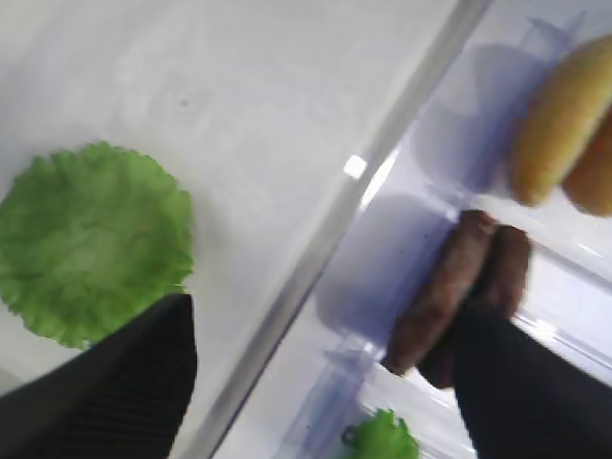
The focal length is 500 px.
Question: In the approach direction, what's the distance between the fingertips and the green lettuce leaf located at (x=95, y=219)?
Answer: Approx. 15.7 centimetres.

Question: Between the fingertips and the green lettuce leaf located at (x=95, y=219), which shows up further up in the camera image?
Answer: In the camera image, the green lettuce leaf located at (x=95, y=219) appears further up.

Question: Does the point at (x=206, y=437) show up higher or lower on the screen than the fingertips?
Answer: In the frame, the point at (x=206, y=437) appears lower than the fingertips.

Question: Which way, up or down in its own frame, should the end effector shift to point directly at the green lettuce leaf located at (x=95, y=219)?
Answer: It's down in the gripper's frame.

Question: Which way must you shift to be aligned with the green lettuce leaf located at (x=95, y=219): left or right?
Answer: The green lettuce leaf located at (x=95, y=219)? left.

